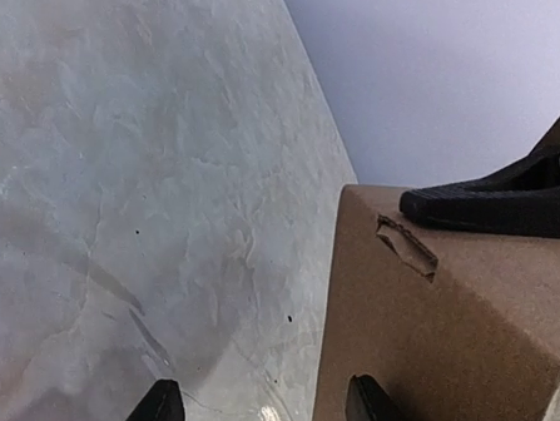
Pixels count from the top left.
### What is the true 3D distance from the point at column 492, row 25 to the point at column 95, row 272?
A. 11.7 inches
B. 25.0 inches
B

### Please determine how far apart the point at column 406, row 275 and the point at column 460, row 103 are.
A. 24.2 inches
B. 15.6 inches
A

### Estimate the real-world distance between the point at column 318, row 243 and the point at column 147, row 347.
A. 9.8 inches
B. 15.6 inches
A

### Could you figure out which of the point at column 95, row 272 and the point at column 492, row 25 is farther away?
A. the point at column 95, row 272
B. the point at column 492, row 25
B

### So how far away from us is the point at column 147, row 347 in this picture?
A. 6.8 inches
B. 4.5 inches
A

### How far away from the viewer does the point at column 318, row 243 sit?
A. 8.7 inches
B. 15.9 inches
B

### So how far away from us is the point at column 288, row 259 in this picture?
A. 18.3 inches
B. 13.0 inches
B

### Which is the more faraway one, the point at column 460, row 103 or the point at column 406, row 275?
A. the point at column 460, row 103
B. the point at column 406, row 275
A

